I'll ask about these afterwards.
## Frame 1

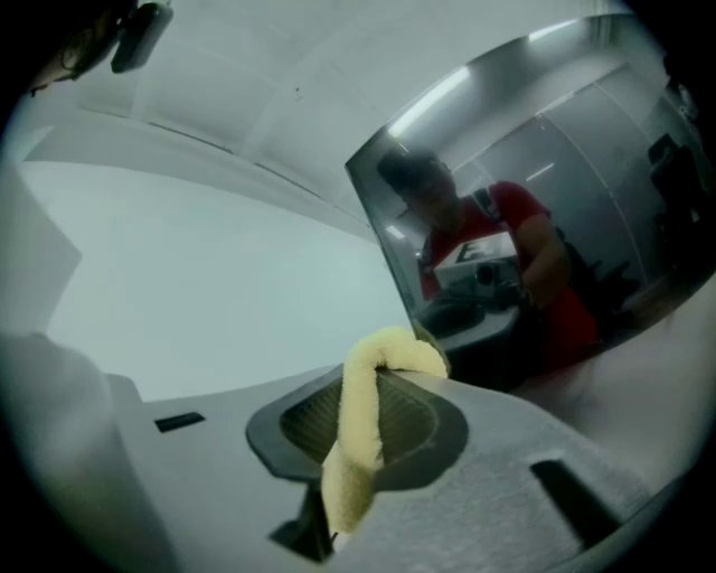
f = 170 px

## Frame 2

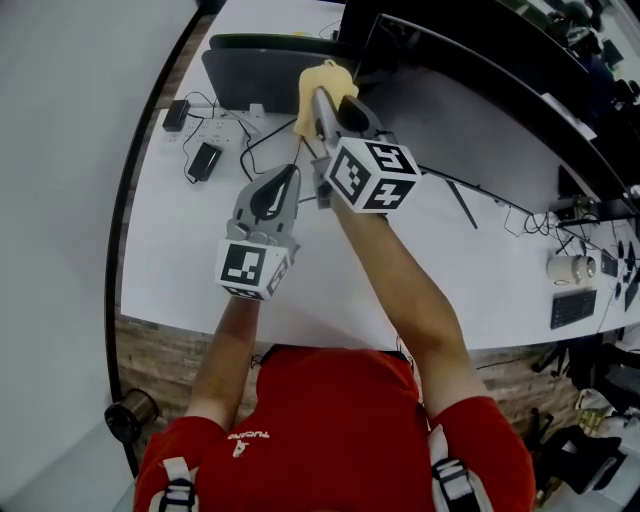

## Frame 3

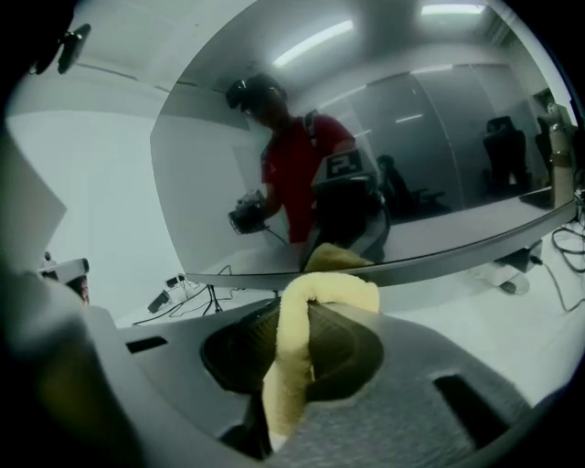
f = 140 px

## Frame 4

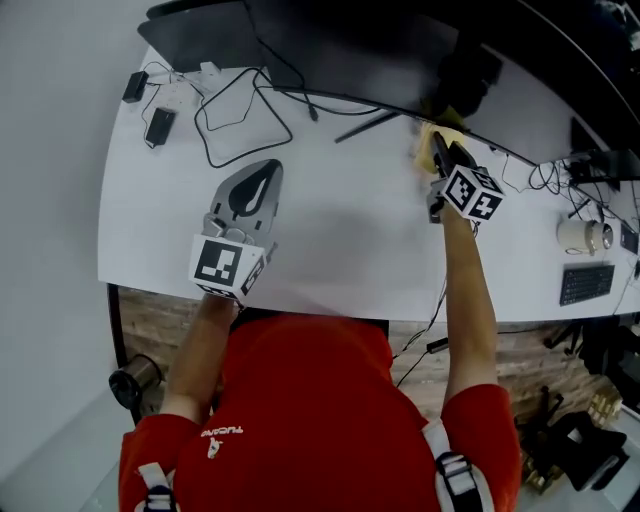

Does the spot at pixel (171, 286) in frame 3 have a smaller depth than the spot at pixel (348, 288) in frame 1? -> Yes
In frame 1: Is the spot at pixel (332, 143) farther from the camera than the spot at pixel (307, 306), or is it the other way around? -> The spot at pixel (332, 143)
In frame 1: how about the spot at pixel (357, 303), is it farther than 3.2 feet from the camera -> Yes
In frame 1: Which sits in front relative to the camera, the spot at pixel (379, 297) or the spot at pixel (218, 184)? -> The spot at pixel (218, 184)
